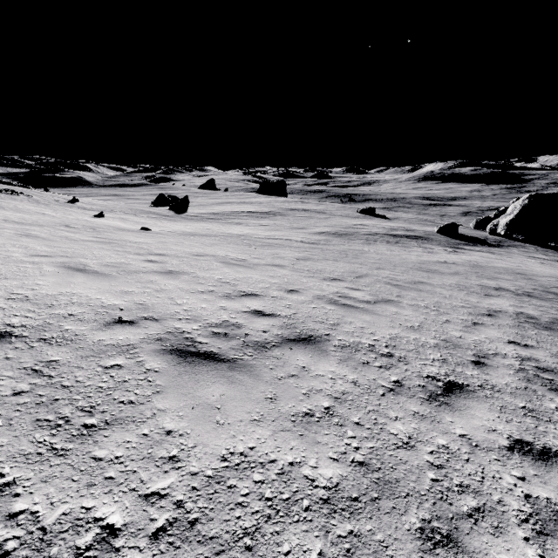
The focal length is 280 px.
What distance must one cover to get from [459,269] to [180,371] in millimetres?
15301

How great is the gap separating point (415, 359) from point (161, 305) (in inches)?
176

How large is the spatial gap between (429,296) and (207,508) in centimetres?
924

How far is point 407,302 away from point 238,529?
25.0 ft

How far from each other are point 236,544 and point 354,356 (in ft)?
10.1

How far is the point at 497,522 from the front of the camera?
7.28ft

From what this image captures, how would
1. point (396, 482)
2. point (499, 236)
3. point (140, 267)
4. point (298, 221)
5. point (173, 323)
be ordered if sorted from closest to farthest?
point (396, 482), point (173, 323), point (140, 267), point (298, 221), point (499, 236)

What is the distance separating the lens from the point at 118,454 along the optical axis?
213 cm

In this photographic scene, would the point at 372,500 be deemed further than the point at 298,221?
No

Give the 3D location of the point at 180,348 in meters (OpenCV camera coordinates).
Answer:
(-1.30, 0.92, 3.70)

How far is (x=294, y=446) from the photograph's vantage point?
2529 mm

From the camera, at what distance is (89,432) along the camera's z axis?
2.26 metres

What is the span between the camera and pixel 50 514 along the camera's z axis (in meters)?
1.69

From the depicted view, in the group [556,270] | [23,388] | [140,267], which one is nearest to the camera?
[23,388]

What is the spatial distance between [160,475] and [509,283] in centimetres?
1554

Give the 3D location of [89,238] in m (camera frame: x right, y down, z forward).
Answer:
(-6.61, -1.41, 9.72)

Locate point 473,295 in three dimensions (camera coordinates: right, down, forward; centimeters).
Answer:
(710, 59, 1017)

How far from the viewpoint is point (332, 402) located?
10.6 ft

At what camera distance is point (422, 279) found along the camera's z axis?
11695mm

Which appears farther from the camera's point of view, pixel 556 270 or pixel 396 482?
pixel 556 270

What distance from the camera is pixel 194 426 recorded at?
2521 millimetres

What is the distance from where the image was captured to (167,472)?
81.9 inches

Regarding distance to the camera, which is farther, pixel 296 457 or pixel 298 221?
pixel 298 221
